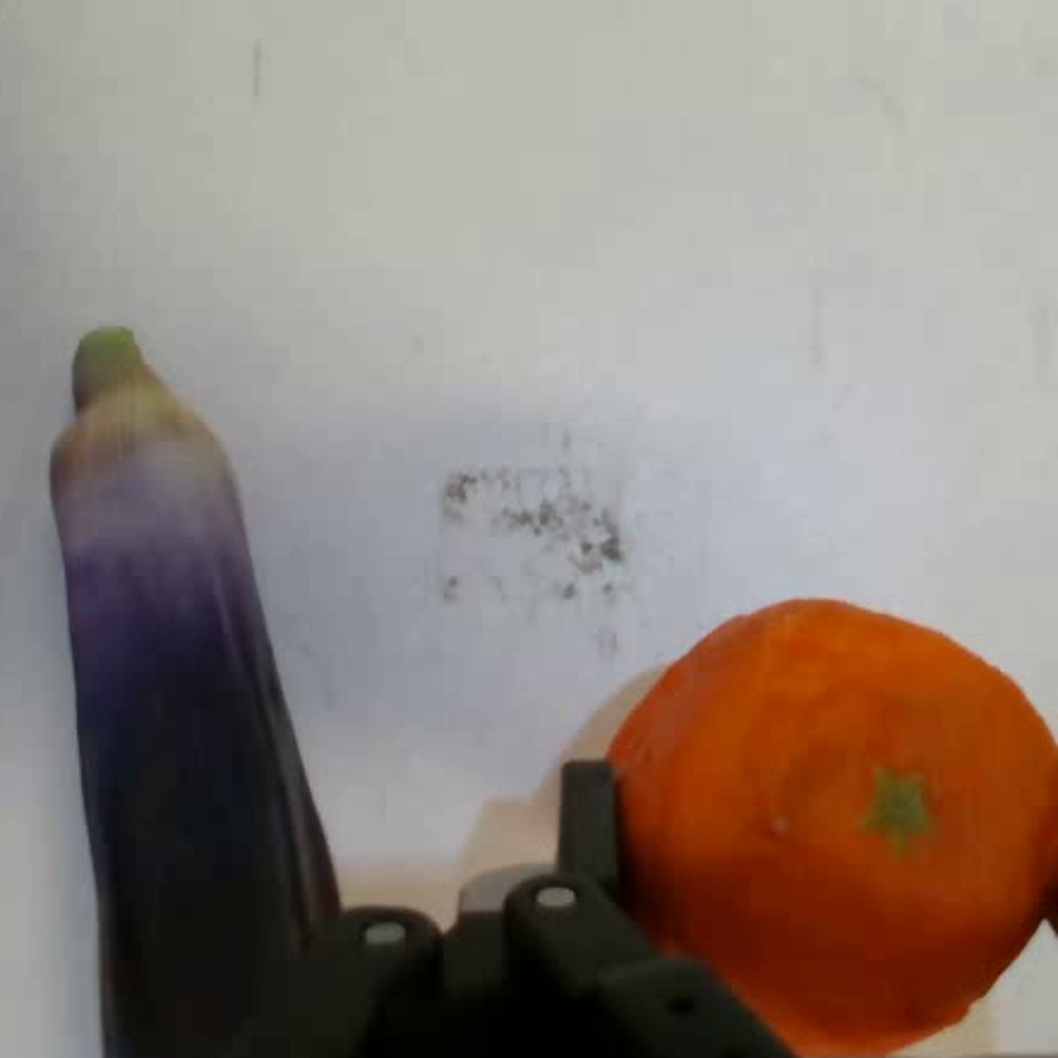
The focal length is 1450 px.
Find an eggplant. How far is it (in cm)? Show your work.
Position in the image: (214, 874)
Edges: (79, 743), (292, 724)
Size in pixels = √((292 − 79)² + (743 − 724)²) = 214 px
True size ≈ 3.4 cm
Distance from the camera = focal length × true size / size in pixels = 1450 × 3.4 / 214 = 23.0 cm
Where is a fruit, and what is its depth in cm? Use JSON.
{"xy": [843, 792], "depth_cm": 15.7}
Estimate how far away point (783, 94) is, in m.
0.279
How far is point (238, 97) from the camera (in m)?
0.276
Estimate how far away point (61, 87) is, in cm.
27.5
